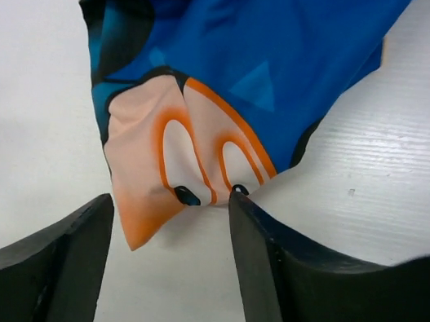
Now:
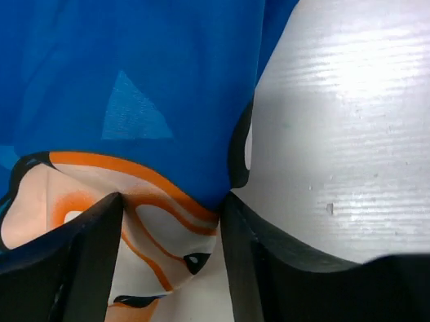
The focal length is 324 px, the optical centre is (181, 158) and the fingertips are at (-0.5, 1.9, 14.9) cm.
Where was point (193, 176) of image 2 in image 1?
[274, 140]
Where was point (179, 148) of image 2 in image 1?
[273, 120]
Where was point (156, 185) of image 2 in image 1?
[245, 135]
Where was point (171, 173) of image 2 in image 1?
[261, 132]
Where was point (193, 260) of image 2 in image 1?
[238, 190]
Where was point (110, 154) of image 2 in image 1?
[228, 102]
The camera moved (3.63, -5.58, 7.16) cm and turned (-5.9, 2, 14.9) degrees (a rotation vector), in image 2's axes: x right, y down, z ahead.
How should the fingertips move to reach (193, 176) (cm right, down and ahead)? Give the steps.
In image 1: (274, 140)
Lens distortion: small
Without the rotation = (274, 140) rotated by (5.9, -2, -14.9) degrees = (251, 85)
Disparity in y = 85 − 176 = -91 px
Pixels from centre = 85 − 158 = -73 px
Depth = (focal length × move down − pixels from centre × move ahead) / disparity = (324 × (-5.58) − (-73) × 7.16) / (-91) = (-1807.92 − (-522.68)) / (-91) = -1285.24 / (-91) = 14.1 cm
Right of the camera = (x − centre x) × depth / focal length = (193 − 181) × 14.1 / 324 = 0.5 cm
Down from the camera = (y − centre y) × depth / focal length = (176 − 158) × 14.1 / 324 = 0.8 cm
Offset = (right, down, depth) − fingertips = (0.5, 0.8, 14.1) − (-0.5, 1.9, 14.9) = (1.0, -1.1, -0.8) cm
Would the fingertips close on that exact spot? maybe
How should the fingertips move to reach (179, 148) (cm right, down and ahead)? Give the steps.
In image 1: (273, 120)
Lens distortion: small
Without the rotation = (273, 120) rotated by (5.9, -2, -14.9) degrees = (245, 65)
Disparity in y = 65 − 148 = -83 px
Pixels from centre = 65 − 158 = -93 px
Depth = (focal length × move down − pixels from centre × move ahead) / disparity = (324 × (-5.58) − (-93) × 7.16) / (-83) = (-1807.92 − (-665.88)) / (-83) = -1142.04 / (-83) = 13.8 cm
Right of the camera = (x − centre x) × depth / focal length = (179 − 181) × 13.8 / 324 = -0.1 cm
Down from the camera = (y − centre y) × depth / focal length = (148 − 158) × 13.8 / 324 = -0.4 cm
Offset = (right, down, depth) − fingertips = (-0.1, -0.4, 13.8) − (-0.5, 1.9, 14.9) = (0.4, -2.3, -1.1) cm
Would the fingertips close on that exact spot? no
